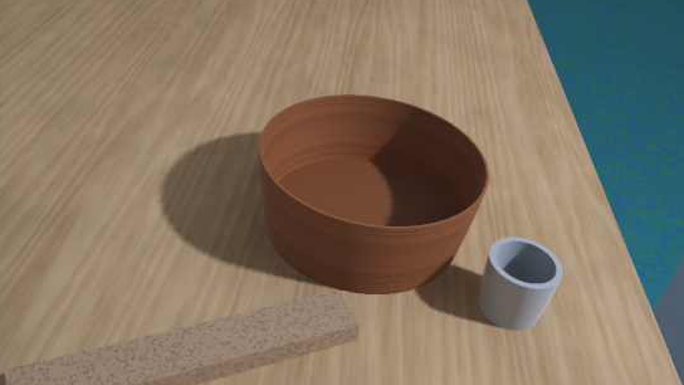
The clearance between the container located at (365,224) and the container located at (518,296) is 0.016 meters.
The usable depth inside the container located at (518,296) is 0.028 meters.
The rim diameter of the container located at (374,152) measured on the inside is 0.126 meters.
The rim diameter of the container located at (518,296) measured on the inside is 0.031 meters.
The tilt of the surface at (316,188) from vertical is 90 deg.
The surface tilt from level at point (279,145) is 84 deg.
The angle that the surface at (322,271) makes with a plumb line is 8 deg.
